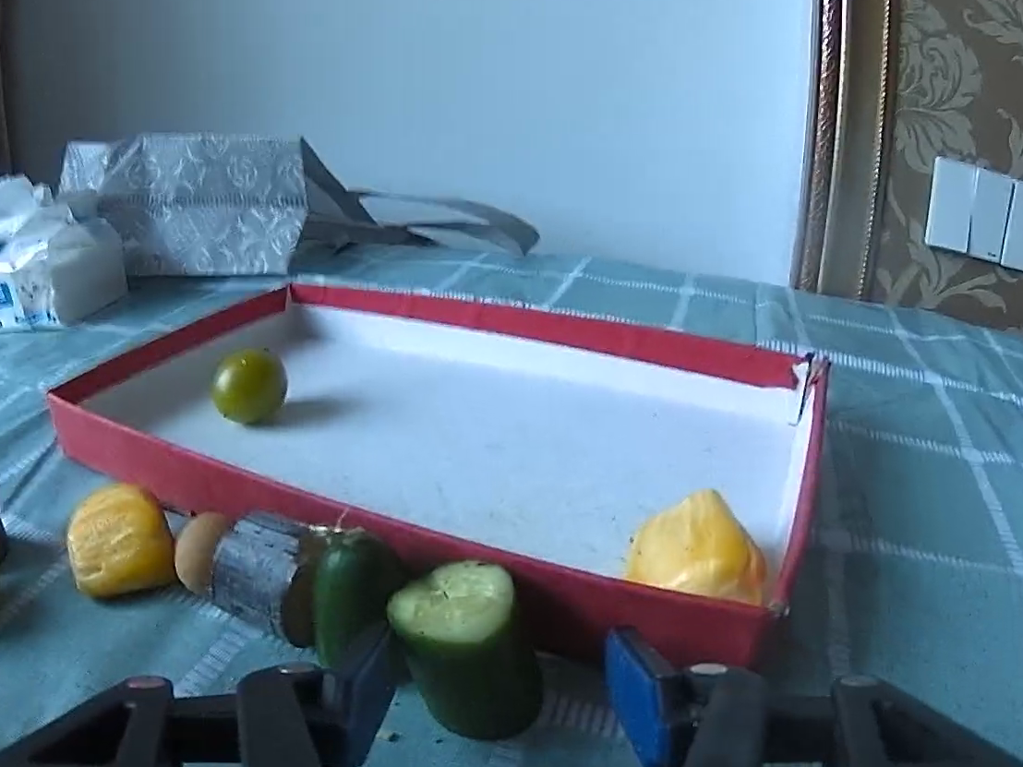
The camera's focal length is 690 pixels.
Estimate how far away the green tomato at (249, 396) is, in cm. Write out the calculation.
Physical size: about 3.4 cm
Edge pixels: (249, 350), (249, 424)
Size in pixels = 424 - 350 = 74 px
Distance = focal length * physical size / size in pixels = 690 * 3.4 / 74 = 31.7 cm
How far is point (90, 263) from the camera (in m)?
0.47
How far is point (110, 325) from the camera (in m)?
0.46
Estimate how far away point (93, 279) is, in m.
0.48
